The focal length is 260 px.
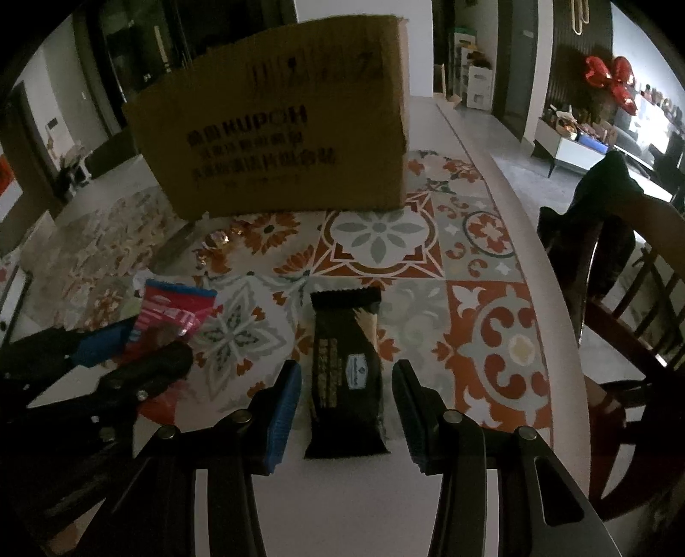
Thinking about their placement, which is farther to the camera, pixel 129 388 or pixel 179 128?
pixel 179 128

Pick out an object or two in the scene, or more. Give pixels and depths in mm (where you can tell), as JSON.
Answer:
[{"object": "wooden chair", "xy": [623, 331]}, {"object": "black snack bar", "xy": [347, 364], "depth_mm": 131}]

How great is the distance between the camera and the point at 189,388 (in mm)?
140

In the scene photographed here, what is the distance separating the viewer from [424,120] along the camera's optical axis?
33.0 cm

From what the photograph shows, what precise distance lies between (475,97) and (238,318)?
11.642 ft

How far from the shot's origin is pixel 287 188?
0.195 metres

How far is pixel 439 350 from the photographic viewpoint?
13.9 cm

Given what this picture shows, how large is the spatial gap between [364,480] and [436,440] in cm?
6.2

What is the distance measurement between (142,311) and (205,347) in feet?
0.171

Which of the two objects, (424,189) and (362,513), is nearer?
(362,513)

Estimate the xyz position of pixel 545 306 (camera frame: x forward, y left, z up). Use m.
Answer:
(0.143, -0.134, -0.007)

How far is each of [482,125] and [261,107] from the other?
289.7cm

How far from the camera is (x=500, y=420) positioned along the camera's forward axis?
11.1 cm

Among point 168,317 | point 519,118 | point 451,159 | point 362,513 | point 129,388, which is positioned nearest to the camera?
point 129,388

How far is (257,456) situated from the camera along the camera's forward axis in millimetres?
63

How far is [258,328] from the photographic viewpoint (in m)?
0.160

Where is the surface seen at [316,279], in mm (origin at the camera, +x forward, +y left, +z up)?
(176, 21, 11)

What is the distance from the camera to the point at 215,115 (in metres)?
0.138
